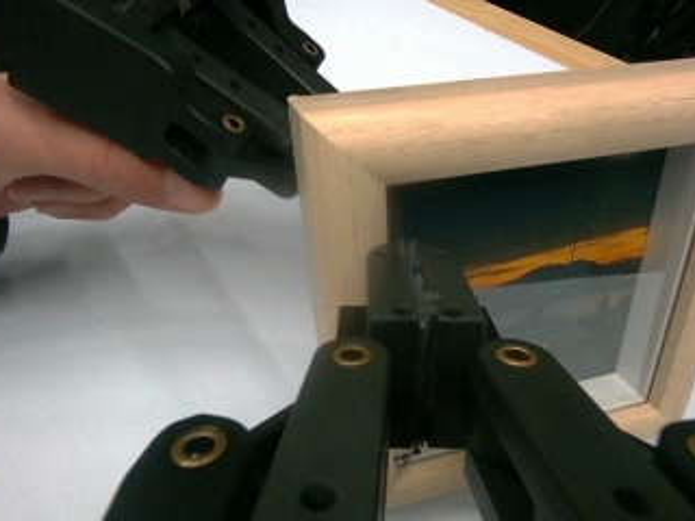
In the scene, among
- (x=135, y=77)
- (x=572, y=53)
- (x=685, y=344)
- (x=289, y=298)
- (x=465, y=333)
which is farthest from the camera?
(x=572, y=53)

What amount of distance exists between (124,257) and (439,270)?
0.183 metres

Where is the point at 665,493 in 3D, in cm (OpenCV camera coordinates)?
(3.3, 2.4, 4.7)

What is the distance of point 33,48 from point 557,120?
0.400 feet

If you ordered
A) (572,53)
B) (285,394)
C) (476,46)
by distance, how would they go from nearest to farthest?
(285,394) < (476,46) < (572,53)

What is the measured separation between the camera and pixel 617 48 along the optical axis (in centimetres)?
126.5

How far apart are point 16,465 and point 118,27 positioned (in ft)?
0.482

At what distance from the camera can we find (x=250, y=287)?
21.5 centimetres

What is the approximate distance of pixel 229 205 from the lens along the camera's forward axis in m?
0.252

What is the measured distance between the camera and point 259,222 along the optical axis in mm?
243

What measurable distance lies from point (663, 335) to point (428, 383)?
4.46 inches

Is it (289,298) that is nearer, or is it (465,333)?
(465,333)

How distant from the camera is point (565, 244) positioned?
0.134 metres

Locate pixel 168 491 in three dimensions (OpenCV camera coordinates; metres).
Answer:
(-0.019, 0.025, 0.051)

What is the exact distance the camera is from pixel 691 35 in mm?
1506

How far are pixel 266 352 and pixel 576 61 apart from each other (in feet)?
1.271

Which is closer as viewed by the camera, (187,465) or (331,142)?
(187,465)

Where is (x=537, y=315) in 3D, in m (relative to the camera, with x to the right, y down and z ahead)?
(0.056, 0.016, 0.138)

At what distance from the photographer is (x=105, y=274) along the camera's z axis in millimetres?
219

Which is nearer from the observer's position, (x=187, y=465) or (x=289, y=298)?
(x=187, y=465)

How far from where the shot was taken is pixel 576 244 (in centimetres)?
13.5

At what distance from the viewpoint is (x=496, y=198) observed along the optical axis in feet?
0.401

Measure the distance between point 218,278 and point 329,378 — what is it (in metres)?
0.162
